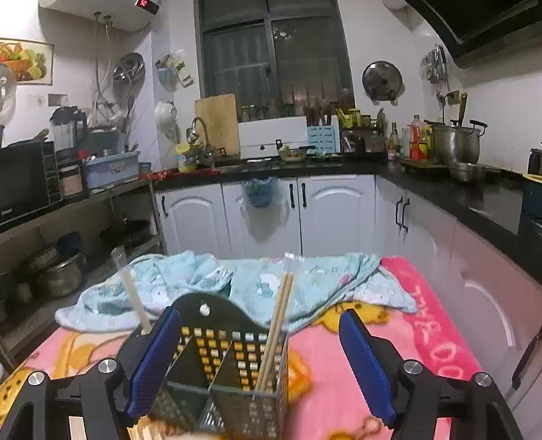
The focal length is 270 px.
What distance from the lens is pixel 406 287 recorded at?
0.50m

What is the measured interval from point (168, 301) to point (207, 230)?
1.05 meters

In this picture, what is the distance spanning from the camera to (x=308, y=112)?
1814 mm

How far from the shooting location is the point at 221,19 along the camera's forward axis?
5.860 ft

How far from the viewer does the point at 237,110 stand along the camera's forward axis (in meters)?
1.90

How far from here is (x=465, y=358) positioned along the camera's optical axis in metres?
0.28

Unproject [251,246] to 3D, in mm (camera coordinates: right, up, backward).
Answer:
(-112, -152, -1522)

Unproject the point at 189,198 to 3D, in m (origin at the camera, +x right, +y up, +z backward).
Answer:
(-0.463, 0.131, -1.487)

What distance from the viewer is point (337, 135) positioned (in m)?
1.78

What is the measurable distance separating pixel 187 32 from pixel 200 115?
78.3 centimetres

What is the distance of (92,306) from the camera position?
488mm

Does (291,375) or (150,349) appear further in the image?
(291,375)

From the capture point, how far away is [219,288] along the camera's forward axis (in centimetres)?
50.1

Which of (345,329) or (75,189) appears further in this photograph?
(75,189)

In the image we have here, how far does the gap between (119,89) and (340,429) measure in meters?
2.09

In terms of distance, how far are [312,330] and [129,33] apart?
2.24 meters

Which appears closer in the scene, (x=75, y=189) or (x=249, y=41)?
(x=75, y=189)

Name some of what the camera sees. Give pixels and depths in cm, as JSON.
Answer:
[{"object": "pink blanket", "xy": [350, 394], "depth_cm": 27.5}, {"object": "black perforated holder", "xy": [226, 377], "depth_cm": 23.6}]
